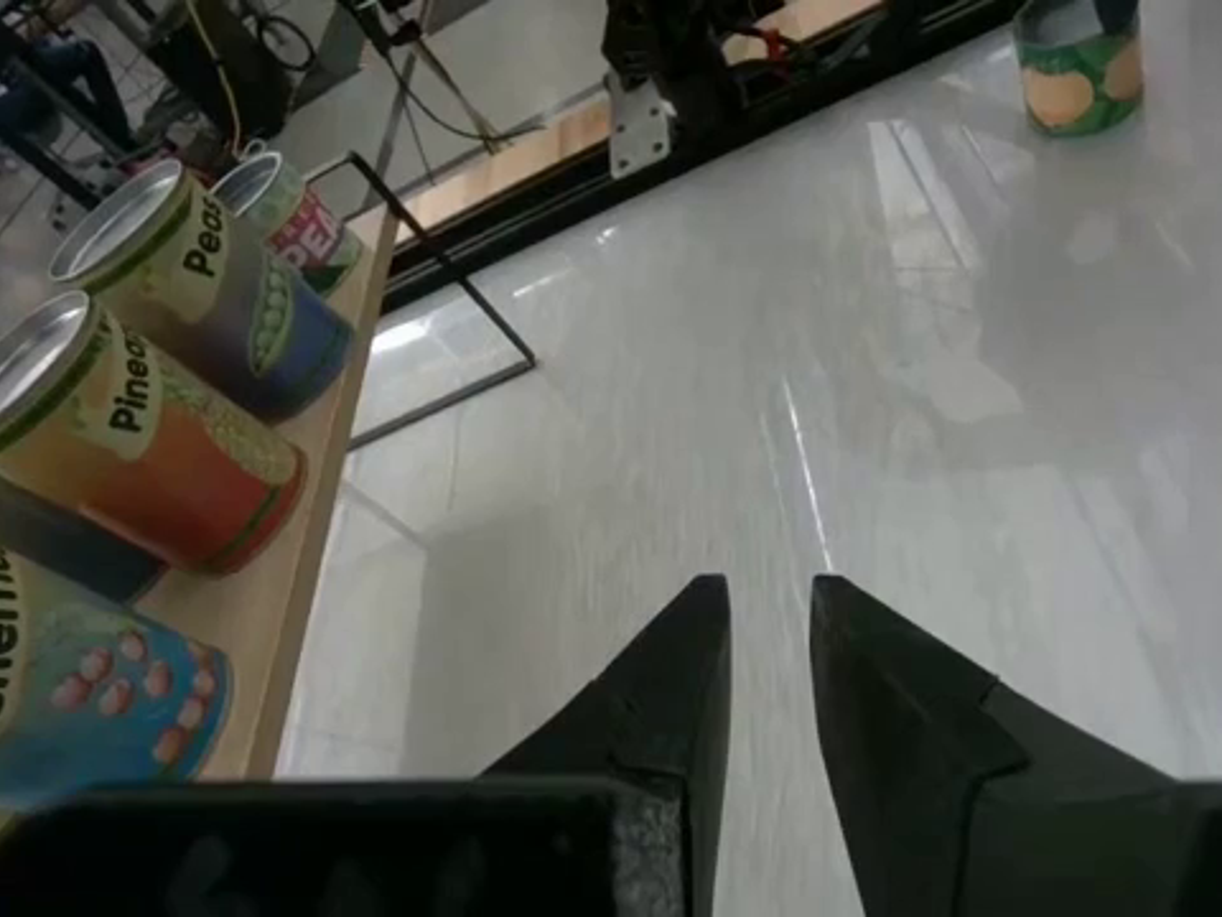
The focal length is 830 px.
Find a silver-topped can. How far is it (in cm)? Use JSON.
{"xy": [266, 192], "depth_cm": 38.6}
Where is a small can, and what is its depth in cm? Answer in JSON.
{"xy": [80, 411], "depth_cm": 26.7}
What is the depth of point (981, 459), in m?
0.378
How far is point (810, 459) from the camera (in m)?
0.422
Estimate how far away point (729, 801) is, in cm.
33.8
